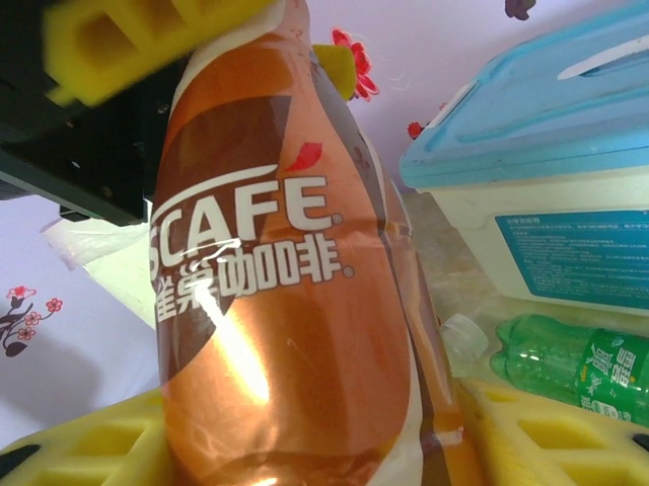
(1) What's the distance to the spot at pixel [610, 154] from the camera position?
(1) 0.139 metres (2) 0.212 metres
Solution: (2) 0.212 metres
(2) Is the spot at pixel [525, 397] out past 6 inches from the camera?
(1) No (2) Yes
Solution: (1) No
